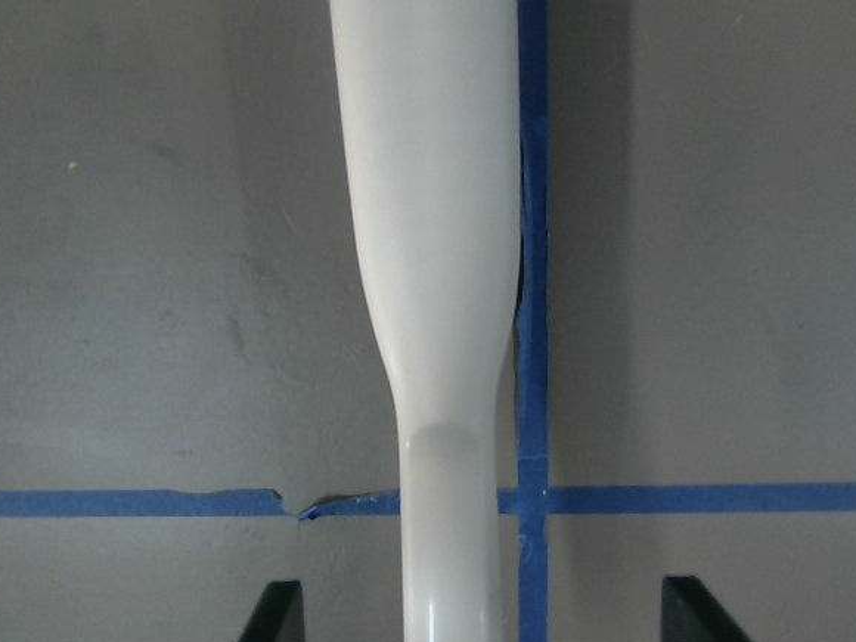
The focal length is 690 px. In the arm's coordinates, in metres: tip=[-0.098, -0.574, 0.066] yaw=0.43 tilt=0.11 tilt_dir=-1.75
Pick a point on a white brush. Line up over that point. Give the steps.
White brush: pixel (428, 67)
Where the gripper would land: (480, 603)
Offset right in the picture ≈ -0.009 m
Offset up in the picture ≈ 0.119 m
Picture right, in the arm's axes = (cos(yaw), sin(yaw)) = (cos(0.43), sin(0.43)) = (0.909, 0.417)
Picture up, in the arm's axes = (-sin(yaw), cos(yaw)) = (-0.417, 0.909)
Move = offset right · picture right + offset up · picture up = -0.009 · (0.909, 0.417) + 0.119 · (-0.417, 0.909) = (-0.058, 0.104) m
Goal = tip + move = (-0.098, -0.574) + (-0.058, 0.104) = (-0.156, -0.470) m
Distance to move = √((-0.058)² + 0.104²) = 0.119 m
Lined up already (within 0.02 m)? 0.119 ≥ 0.02, so no
